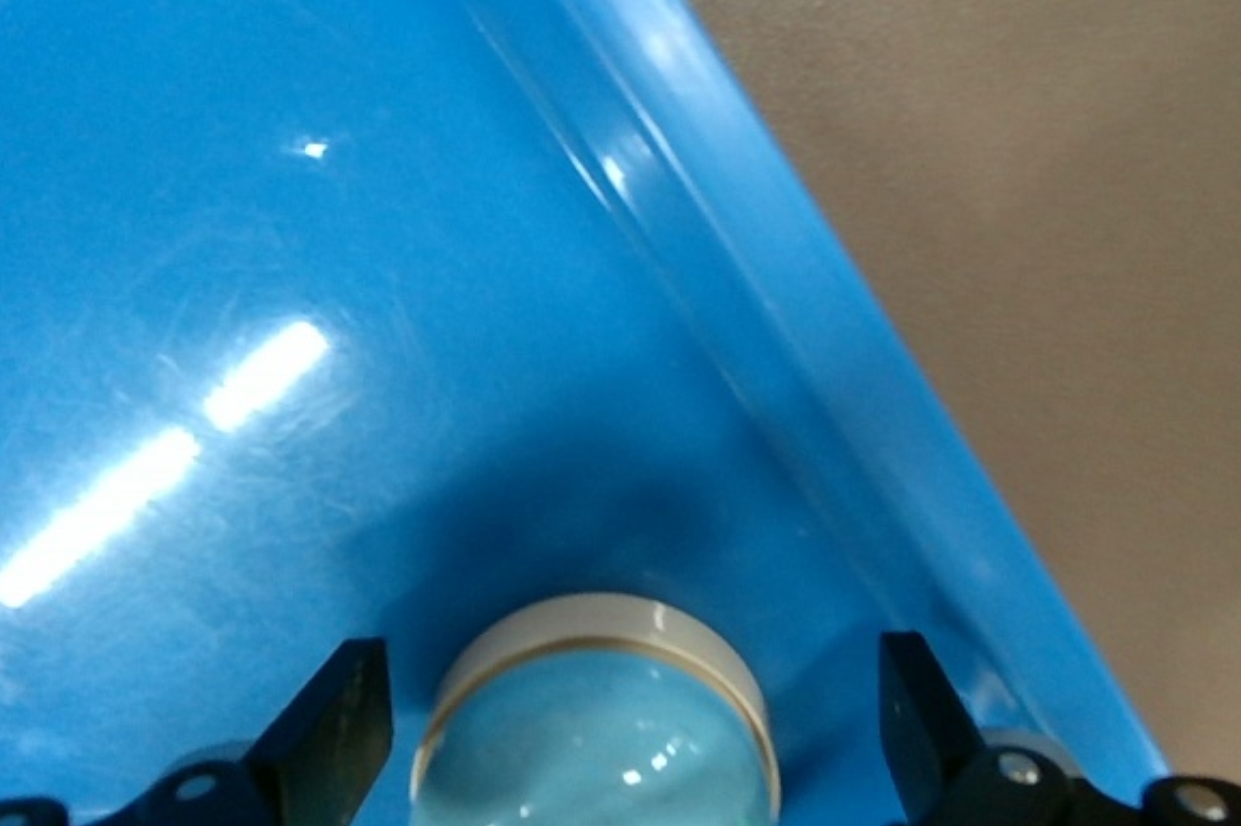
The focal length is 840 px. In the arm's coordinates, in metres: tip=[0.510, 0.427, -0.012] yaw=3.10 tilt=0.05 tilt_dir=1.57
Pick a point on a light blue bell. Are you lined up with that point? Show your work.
Light blue bell: pixel (601, 743)
Where the gripper would land: (634, 650)
Error right in the image ≈ -0.003 m
Error up in the image ≈ 0.004 m
Image right, in the arm's axes = (cos(yaw), sin(yaw)) = (cos(3.10), sin(3.10)) = (-0.999, 0.042)
Image up, in the arm's axes = (-sin(yaw), cos(yaw)) = (-0.042, -0.999)
Move = error right * image right + error up * image up = -0.003 * (-0.999, 0.042) + 0.004 * (-0.042, -0.999) = (0.003, -0.004) m
New position = tip + move = (0.510, 0.427) + (0.003, -0.004) = (0.513, 0.423) m
Length of the move = sqrt(0.003^2 + (-0.004)^2) = 0.005 m
Lined up (within 0.02 m)? 0.005 < 0.02, so yes
